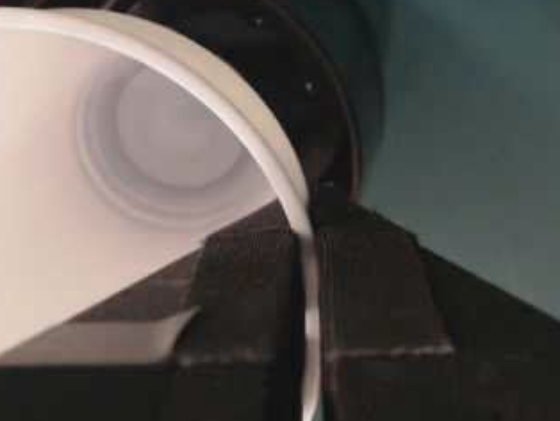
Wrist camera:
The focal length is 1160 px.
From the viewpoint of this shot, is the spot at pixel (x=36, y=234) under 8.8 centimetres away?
no
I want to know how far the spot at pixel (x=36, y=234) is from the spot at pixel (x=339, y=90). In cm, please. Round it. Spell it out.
six centimetres
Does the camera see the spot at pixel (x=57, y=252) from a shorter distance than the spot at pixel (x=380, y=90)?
yes
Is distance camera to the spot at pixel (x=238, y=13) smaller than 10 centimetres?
no
